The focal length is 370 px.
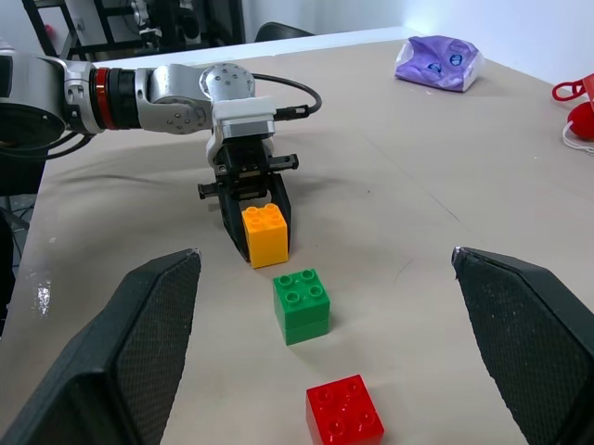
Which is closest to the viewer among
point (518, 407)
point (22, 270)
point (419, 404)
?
point (518, 407)

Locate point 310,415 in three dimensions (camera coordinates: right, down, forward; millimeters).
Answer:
(9, 100, 188)

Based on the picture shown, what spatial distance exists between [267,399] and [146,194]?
25.5 cm

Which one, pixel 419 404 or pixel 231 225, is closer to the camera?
pixel 419 404

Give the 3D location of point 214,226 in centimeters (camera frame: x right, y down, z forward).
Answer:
(-7.4, 0.5, 34.6)

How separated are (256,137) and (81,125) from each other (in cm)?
17.1

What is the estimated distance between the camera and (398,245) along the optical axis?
1.059 ft

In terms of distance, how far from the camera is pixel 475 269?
0.298 feet

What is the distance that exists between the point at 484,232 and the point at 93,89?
14.83 inches

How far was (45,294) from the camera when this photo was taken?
0.29 metres

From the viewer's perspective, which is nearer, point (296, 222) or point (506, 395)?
point (506, 395)

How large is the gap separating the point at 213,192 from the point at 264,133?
82 mm

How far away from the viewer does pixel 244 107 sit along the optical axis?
0.933 feet

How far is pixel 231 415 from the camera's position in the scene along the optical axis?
0.691 ft

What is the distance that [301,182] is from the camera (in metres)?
0.40

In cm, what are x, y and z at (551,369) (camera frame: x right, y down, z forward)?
(4.6, 2.6, 6.5)

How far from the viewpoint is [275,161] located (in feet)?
1.08

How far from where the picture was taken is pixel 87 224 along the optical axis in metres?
0.35

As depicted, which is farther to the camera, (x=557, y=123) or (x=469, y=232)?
(x=557, y=123)

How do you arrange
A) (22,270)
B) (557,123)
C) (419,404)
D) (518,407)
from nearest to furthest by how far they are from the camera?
(518,407) → (419,404) → (22,270) → (557,123)

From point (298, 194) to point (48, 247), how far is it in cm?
23.7

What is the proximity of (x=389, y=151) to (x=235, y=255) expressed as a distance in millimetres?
245

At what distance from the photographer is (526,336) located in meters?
0.07
